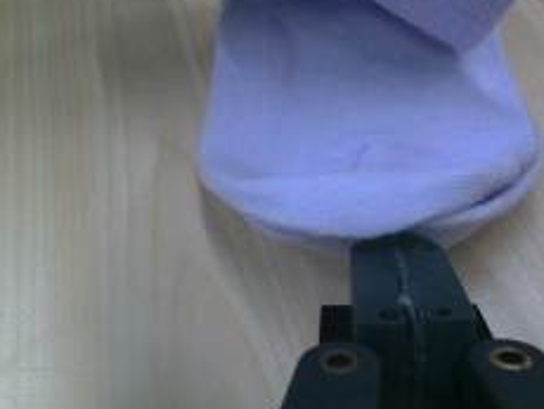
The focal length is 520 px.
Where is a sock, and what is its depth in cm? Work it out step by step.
Location: (370, 135)
Endpoints: (212, 98), (532, 125)
Apparent size = sqrt((532 - 212)^2 + (125 - 98)^2) = 321 px
Physical size ≈ 7.4 cm
Depth = focal length * physical size / apparent size = 520 * 7.4 / 321 = 12.0 cm
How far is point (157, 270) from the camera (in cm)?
12.4
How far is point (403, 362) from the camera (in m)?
0.065
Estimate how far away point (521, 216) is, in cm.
12.3
